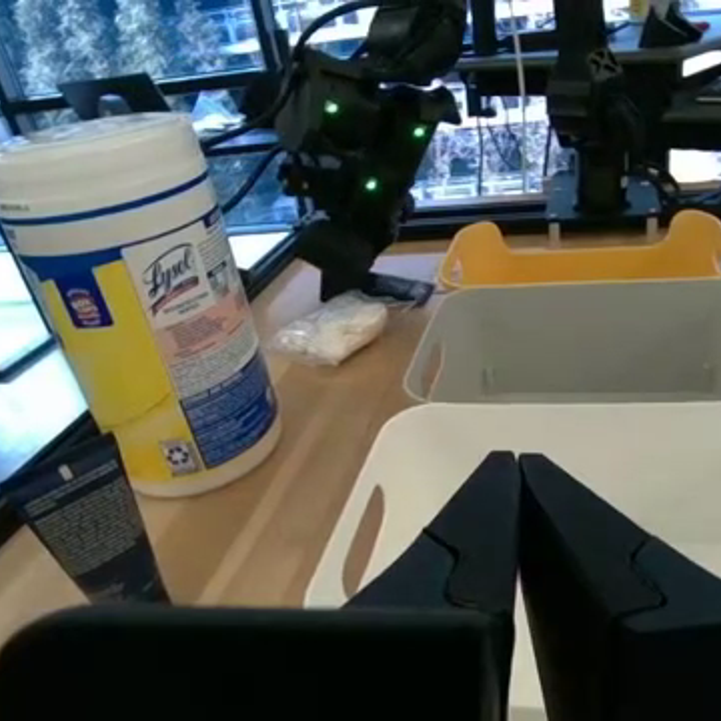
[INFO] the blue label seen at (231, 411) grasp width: 59 mm.
